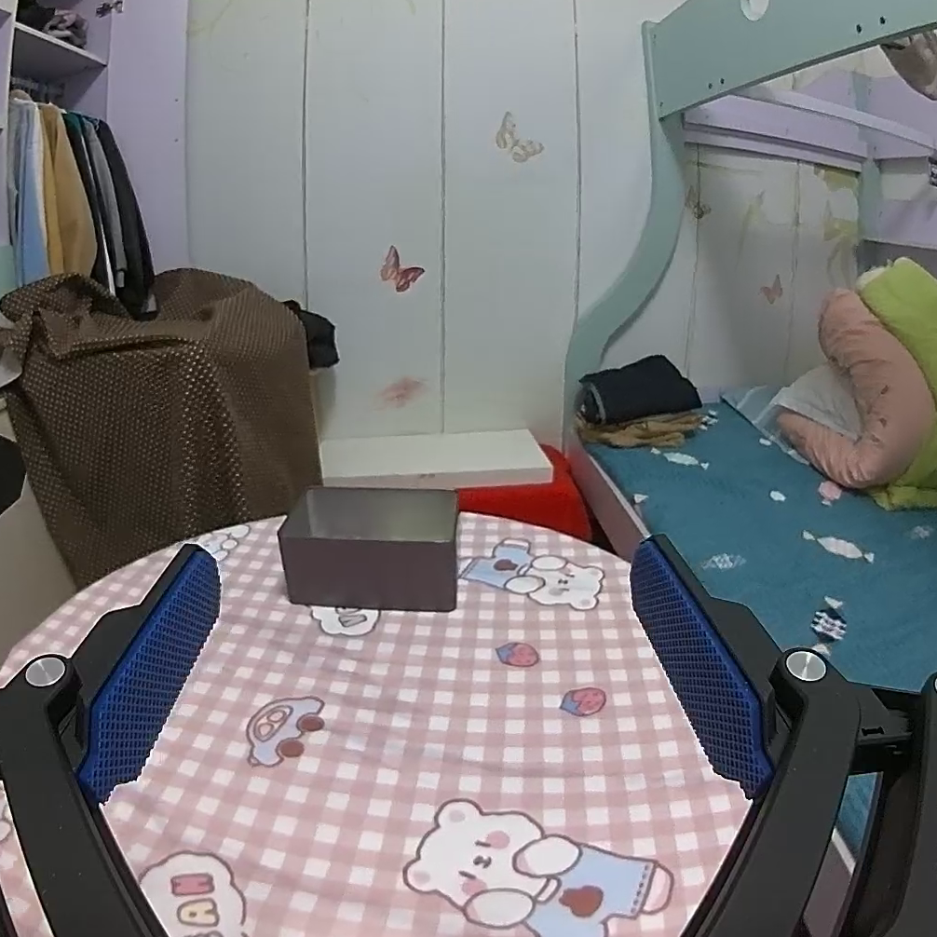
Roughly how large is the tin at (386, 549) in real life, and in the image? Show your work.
Actual size ~ 14.2 cm
Edge pixels: (279, 546), (456, 551)
Apparent size = sqrt((456 - 279)**2 + (551 - 546)**2) = 177 px
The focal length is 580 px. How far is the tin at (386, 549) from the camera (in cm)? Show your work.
Distance from the camera = focal length * actual size / apparent size = 580 * 14.2 / 177 = 46.5 cm
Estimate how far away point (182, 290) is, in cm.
143.7
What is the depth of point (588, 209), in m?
1.607
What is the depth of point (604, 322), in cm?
168.2
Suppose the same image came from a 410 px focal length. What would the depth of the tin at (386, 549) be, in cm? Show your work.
Distance from the camera = focal length * actual size / apparent size = 410 * 14.2 / 177 = 32.9 cm
